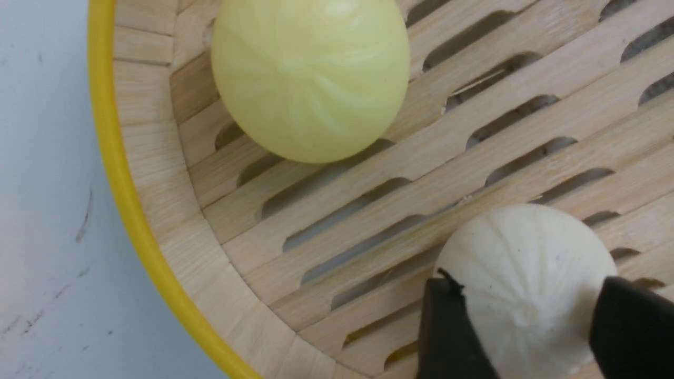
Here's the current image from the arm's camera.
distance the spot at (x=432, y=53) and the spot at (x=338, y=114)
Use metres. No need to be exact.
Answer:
It comes to 0.04 m.
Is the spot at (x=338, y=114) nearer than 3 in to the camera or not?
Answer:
No
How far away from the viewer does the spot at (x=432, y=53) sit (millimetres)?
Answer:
Close to 147 mm.
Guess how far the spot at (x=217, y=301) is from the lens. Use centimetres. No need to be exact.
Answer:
It's 15 cm away.
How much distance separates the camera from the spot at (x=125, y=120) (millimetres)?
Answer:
The camera is 133 mm from the spot at (x=125, y=120).
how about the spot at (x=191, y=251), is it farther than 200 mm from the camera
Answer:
No
